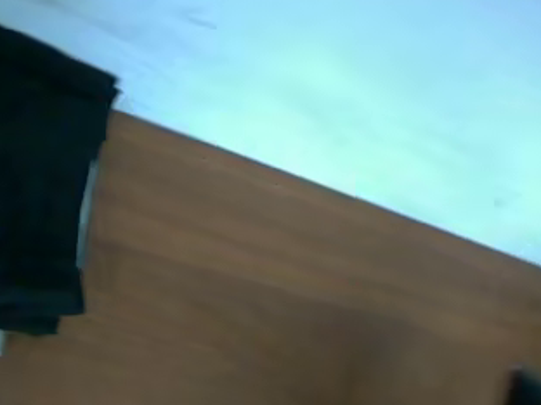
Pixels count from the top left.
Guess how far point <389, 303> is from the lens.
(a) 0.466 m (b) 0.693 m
b
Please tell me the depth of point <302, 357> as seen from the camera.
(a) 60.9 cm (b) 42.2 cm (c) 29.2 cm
a
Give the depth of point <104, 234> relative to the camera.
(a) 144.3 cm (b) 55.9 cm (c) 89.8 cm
b
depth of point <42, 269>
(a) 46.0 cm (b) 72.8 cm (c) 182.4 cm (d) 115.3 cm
a
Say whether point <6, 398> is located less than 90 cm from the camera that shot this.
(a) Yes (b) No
a
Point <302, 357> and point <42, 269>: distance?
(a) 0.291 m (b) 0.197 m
a
